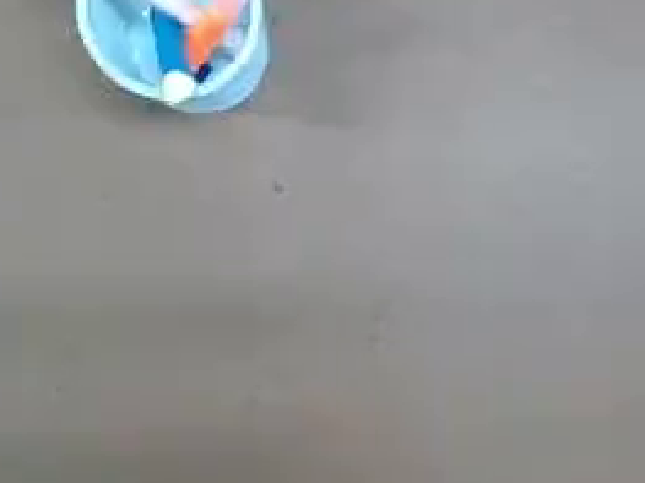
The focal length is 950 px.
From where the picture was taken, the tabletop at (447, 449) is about 59.3 centimetres away.
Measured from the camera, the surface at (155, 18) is 54.0 centimetres away.
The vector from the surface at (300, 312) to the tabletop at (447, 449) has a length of 12.7 centimetres.
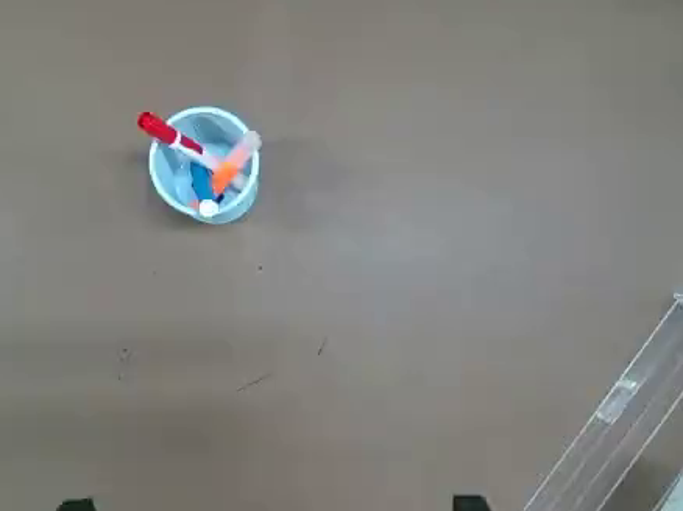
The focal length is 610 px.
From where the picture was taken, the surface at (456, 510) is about 13.3 centimetres away.
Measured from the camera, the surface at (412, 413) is 59.5 centimetres away.
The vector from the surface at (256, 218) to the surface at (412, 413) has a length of 24.7 centimetres.
